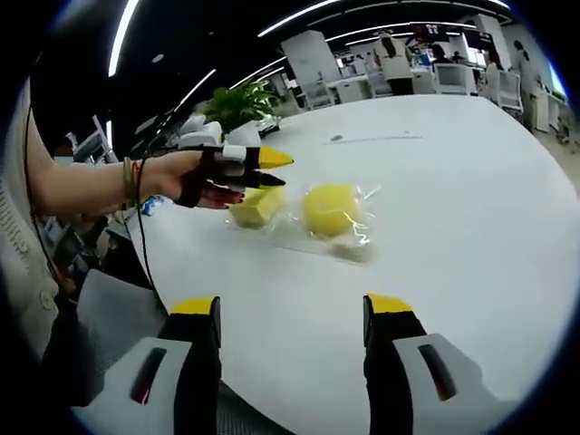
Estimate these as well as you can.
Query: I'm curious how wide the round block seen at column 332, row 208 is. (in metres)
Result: 0.079 m
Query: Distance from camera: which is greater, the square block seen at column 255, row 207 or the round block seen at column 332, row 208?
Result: the square block
